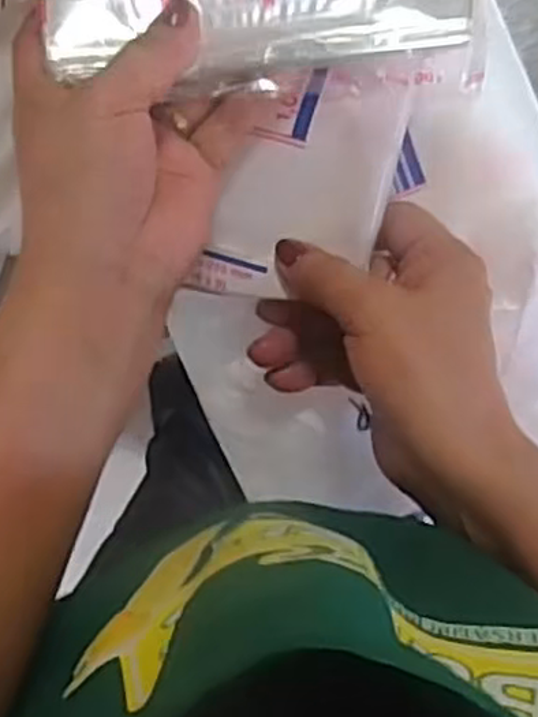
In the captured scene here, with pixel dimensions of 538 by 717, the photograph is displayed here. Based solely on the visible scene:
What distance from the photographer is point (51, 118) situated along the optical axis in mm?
299

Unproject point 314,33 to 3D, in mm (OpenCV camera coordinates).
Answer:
(16, -119, 333)

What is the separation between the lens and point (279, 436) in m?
0.411

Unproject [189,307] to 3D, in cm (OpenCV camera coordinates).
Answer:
(-3.7, -2.3, 40.6)

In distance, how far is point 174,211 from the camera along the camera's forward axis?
1.045 ft

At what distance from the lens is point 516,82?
0.389 m

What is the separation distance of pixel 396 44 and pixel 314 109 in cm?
4.0

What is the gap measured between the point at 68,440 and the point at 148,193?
0.289 ft

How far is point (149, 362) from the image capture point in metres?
0.312

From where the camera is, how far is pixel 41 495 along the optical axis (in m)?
0.281

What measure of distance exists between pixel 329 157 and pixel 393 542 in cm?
14.8

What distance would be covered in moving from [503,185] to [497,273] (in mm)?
37

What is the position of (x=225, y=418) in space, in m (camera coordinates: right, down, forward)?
(-0.021, 0.028, 0.420)

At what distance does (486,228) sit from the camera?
0.389 metres

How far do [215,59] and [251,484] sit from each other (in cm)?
19.4

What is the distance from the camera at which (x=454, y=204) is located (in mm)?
390

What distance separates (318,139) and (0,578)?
202 millimetres

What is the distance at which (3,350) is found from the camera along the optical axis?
28.8cm
